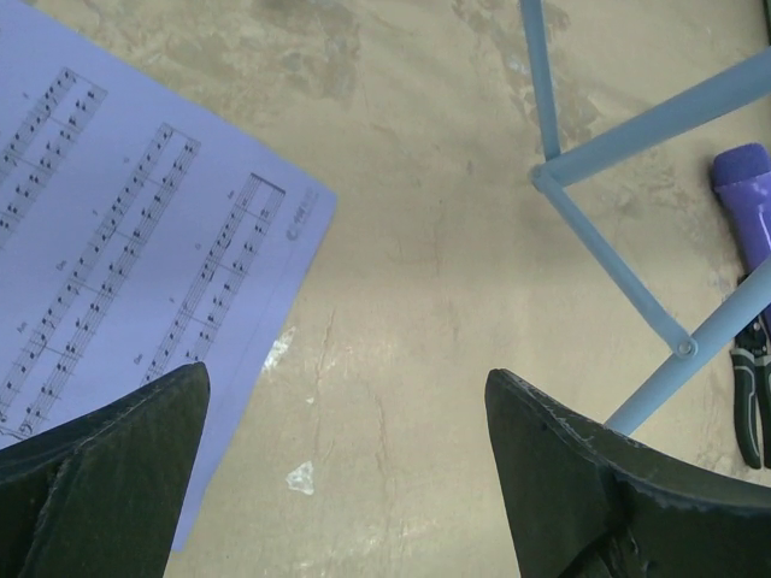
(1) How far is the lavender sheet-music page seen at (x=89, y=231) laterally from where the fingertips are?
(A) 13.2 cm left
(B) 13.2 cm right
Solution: A
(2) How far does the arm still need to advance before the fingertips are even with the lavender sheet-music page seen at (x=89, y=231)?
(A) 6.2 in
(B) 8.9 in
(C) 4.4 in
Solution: C
